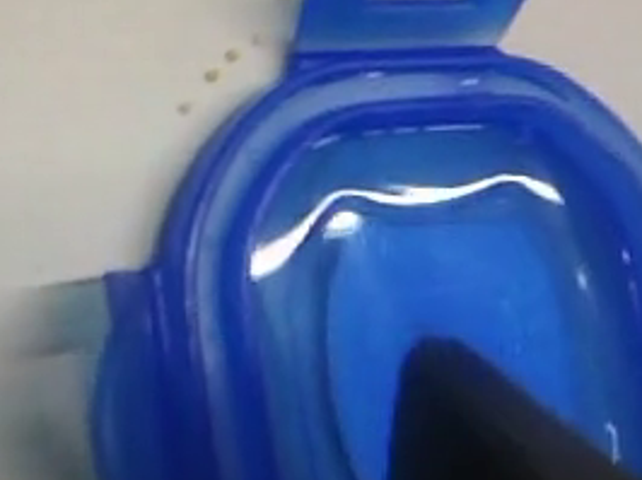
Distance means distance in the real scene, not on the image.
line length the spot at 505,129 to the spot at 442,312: 0.027 m
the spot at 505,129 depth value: 0.167 m
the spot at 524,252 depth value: 0.169 m
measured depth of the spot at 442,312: 0.163 m
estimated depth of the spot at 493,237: 0.167 m
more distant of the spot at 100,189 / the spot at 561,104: The spot at 561,104
